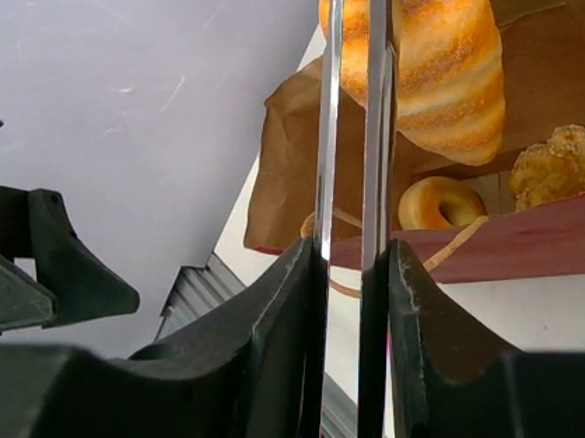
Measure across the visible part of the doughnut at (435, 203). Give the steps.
Physical size ~ 8.6 cm
Edge pixels: (400, 202), (482, 202)
Size in pixels = 482 - 400 = 82 px
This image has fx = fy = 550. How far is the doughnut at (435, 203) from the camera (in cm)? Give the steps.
Distance from the camera = focal length * physical size / size in pixels = 550 * 8.6 / 82 = 57.7 cm
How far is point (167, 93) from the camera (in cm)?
77.1
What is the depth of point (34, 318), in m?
0.290
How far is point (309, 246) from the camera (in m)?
0.136
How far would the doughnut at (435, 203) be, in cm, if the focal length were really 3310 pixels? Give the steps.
Distance from the camera = focal length * physical size / size in pixels = 3310 * 8.6 / 82 = 347.1 cm
